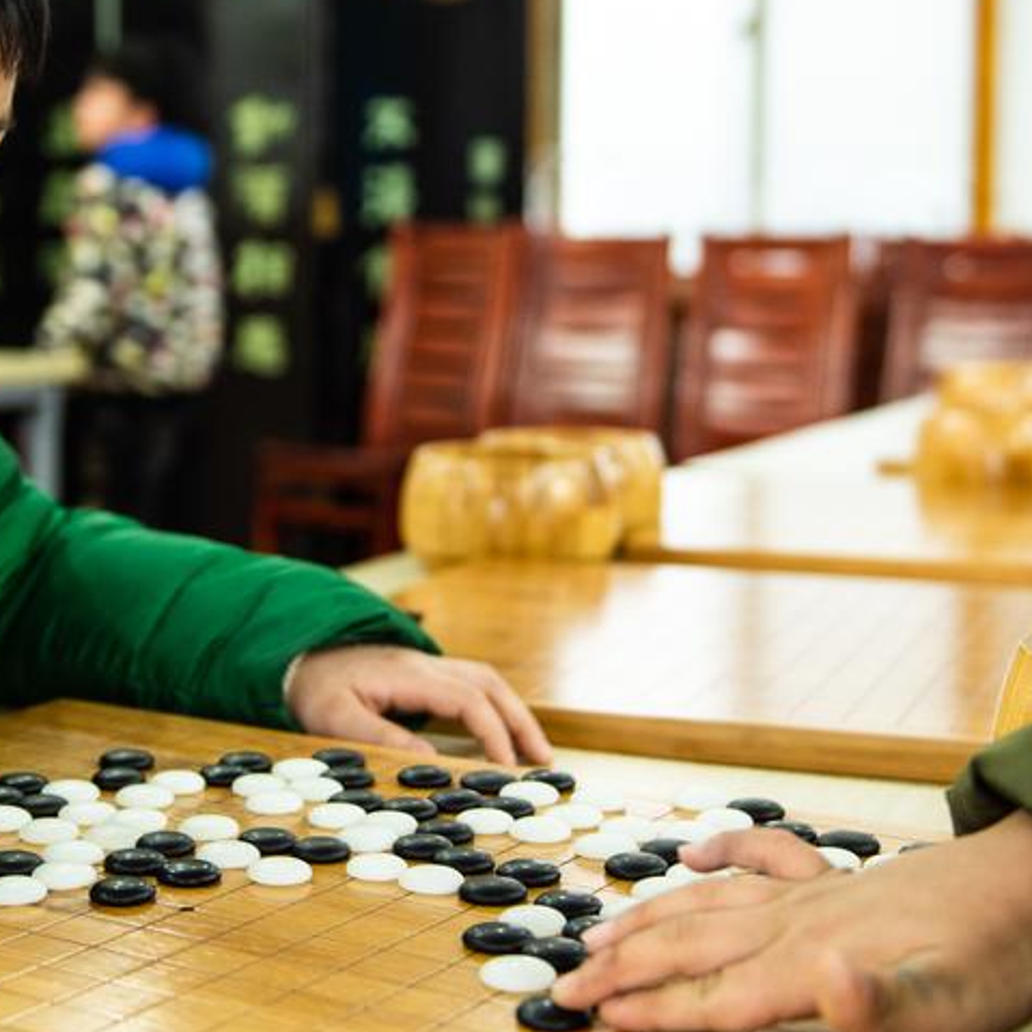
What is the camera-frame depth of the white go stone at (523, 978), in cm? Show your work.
Opposite edges: (478, 973), (558, 974)
Real size across the line of sight ≈ 2.8 cm
Apparent size = √((558 - 478)² + (974 - 973)²) = 80 px
Focal length ≈ 2150 px
Depth = focal length × real size / apparent size = 2150 × 2.8 / 80 = 75.2 cm
